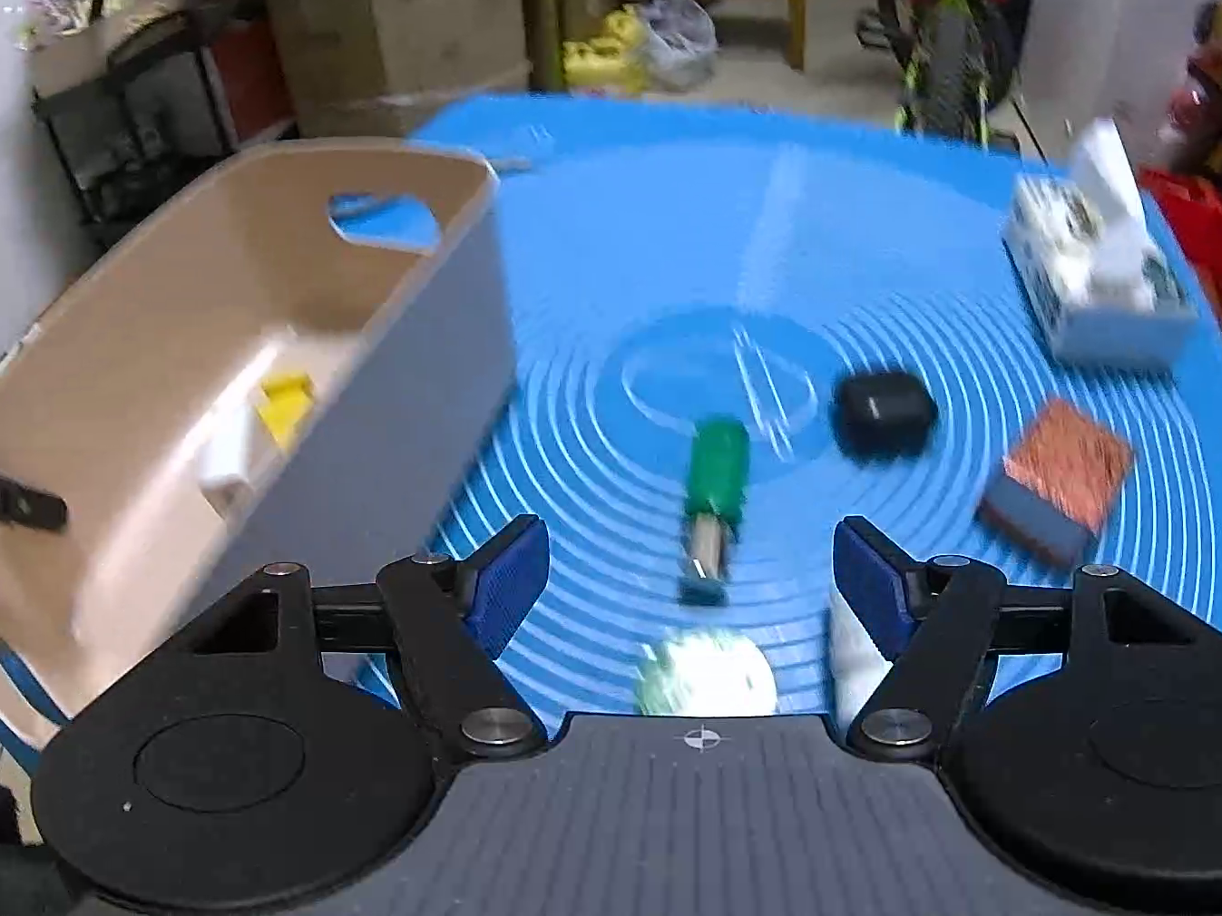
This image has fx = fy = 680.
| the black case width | 52 mm |
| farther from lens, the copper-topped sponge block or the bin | the bin |
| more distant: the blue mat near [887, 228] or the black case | the blue mat |
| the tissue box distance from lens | 330 mm |
